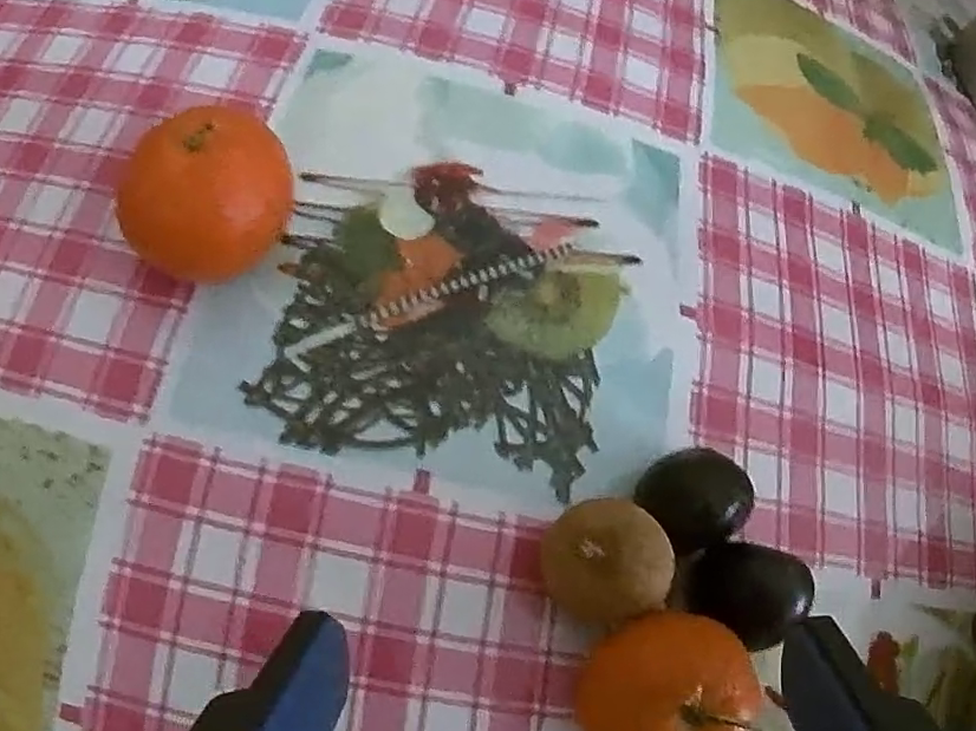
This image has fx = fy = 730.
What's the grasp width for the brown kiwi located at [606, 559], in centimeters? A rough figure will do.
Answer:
Just about 3 centimeters.
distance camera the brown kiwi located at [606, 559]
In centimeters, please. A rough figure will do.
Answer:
I'd estimate 14 centimeters.
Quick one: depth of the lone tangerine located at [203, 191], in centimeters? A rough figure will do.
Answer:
12 centimeters or so.
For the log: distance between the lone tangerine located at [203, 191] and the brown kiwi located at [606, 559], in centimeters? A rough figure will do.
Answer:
I get 11 centimeters.
